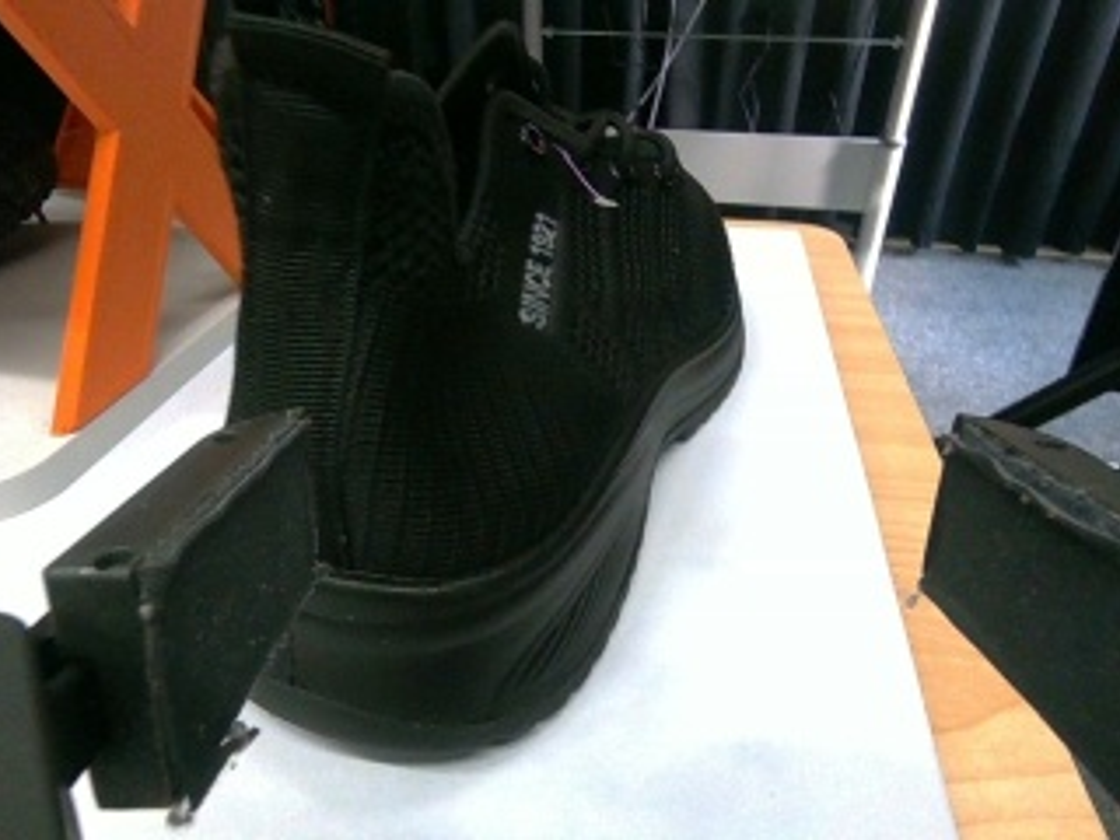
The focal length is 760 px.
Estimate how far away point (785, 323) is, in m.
0.313
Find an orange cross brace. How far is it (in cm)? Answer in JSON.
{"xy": [110, 47], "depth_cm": 21.9}
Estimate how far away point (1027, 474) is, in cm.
7.9
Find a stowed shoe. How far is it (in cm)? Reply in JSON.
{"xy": [498, 334], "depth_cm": 15.9}
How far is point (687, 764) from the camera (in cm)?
14.8
